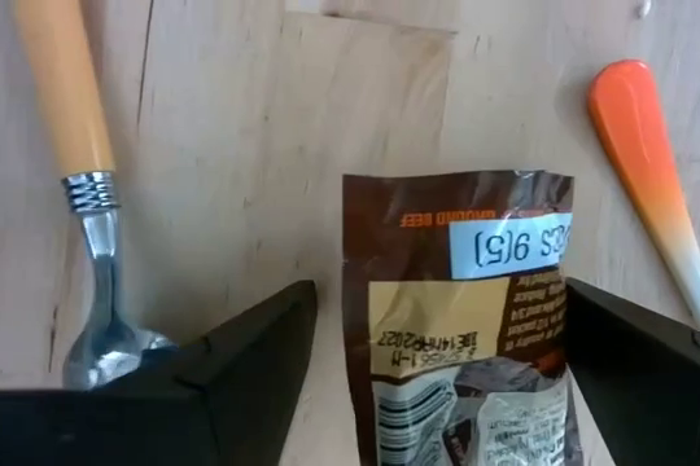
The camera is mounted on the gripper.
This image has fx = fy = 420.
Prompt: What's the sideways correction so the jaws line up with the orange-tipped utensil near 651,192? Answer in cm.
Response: right 5.0 cm

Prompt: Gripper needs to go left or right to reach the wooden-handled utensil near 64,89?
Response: left

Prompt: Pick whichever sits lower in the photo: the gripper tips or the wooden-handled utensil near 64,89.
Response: the gripper tips

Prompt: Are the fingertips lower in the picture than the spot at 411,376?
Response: no

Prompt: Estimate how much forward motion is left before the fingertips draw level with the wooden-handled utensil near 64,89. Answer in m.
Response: around 0.008 m

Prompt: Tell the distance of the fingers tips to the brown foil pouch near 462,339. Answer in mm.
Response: around 37 mm

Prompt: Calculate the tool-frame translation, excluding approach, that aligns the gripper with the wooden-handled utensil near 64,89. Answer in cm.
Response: left 9.1 cm and up 5.2 cm

